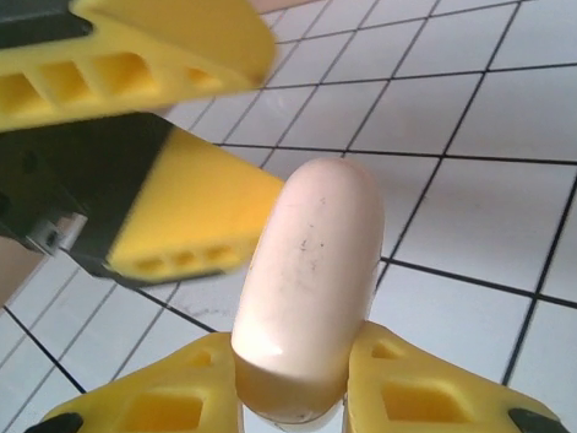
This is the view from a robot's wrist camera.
### How wide is the cream pebble-shaped charging case where the fingers would close on it (cm)? Just the number.
2.2

### How far is the cream pebble-shaped charging case from where the picture was taken (cm)? Just the number.
8.1

### Length of the cream pebble-shaped charging case (longest side) (cm)? Just the number.
4.9

